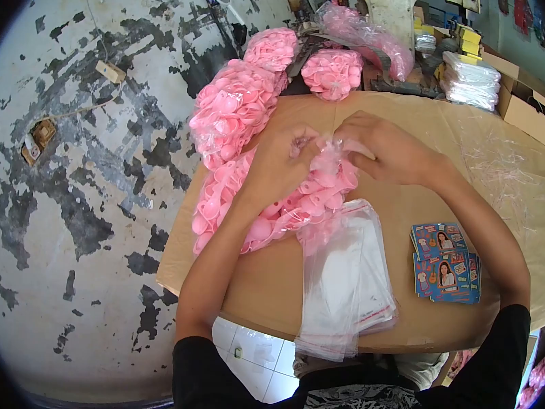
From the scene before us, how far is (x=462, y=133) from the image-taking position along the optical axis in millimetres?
319

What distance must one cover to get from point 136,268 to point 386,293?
101.9cm

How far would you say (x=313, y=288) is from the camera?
28.1 centimetres

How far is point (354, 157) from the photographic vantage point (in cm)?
25.2

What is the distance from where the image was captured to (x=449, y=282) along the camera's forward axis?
0.644 feet

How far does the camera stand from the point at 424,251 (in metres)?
0.236

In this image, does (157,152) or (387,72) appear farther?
(157,152)

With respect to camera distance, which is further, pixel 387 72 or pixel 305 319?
pixel 387 72

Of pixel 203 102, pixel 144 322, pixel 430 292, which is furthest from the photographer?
pixel 144 322

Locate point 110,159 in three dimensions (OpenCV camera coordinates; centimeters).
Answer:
(-69.4, -18.4, 67.8)

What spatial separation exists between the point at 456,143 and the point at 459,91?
247 millimetres

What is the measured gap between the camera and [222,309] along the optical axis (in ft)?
1.042

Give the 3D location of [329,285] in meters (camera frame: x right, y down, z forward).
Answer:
(0.078, 0.112, 0.267)

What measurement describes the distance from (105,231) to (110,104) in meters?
0.542

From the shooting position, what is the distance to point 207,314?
0.284 meters

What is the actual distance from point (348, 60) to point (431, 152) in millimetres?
461

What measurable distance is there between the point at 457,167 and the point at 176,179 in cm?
114.9

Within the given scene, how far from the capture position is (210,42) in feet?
3.400

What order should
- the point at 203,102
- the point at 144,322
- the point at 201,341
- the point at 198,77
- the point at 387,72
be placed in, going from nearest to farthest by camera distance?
the point at 201,341, the point at 203,102, the point at 387,72, the point at 144,322, the point at 198,77

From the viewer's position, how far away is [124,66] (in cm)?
60.9

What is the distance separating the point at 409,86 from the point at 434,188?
18.06 inches

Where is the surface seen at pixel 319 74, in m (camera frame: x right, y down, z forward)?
(0.126, -0.362, 0.490)

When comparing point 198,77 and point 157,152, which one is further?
point 198,77
